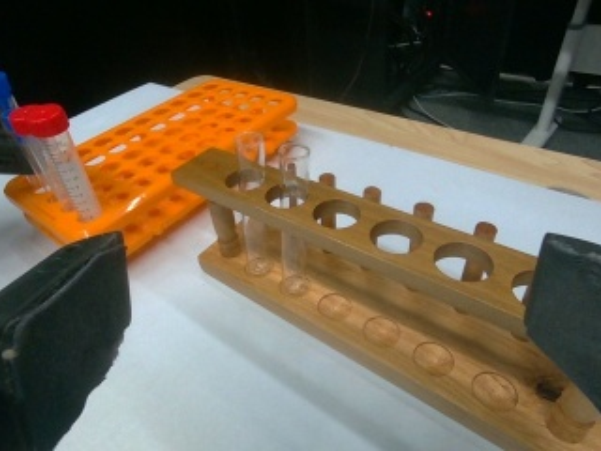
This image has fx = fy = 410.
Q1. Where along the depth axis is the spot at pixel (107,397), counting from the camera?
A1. 22.3 cm

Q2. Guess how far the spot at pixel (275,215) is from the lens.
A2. 19.9 cm

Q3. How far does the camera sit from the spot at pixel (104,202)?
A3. 28.5 cm

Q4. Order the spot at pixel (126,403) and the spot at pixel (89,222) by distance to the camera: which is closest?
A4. the spot at pixel (126,403)

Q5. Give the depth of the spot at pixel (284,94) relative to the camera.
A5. 40.3 cm

